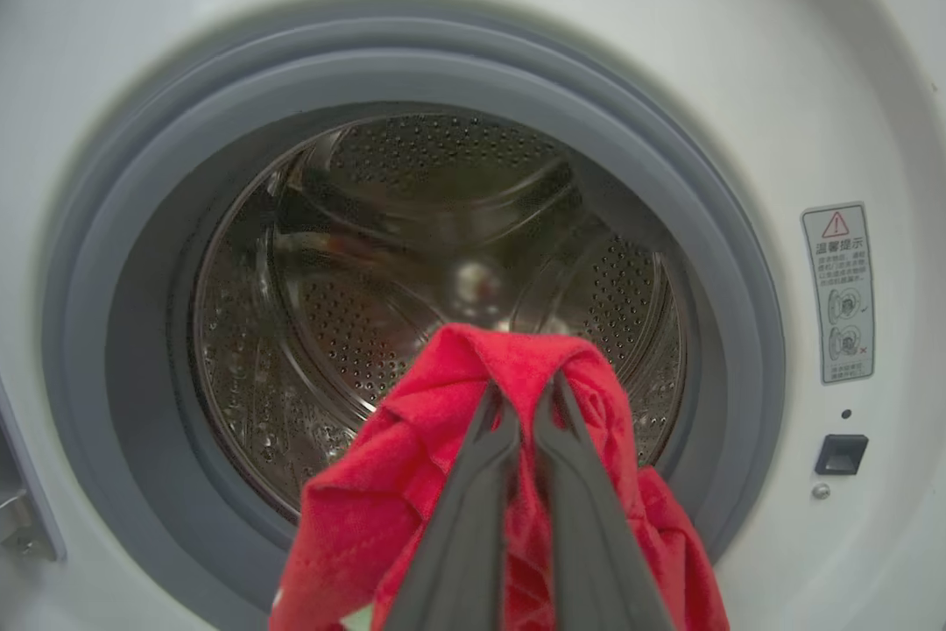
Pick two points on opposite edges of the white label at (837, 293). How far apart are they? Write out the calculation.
Physical size ≈ 2.3 cm
Opposite edges: (817, 296), (871, 290)
Size in the image = √((871 − 817)² + (296 − 290)²) = 54 px
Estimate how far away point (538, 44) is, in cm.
14.9
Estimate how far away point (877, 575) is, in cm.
20.7
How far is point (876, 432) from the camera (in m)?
0.197
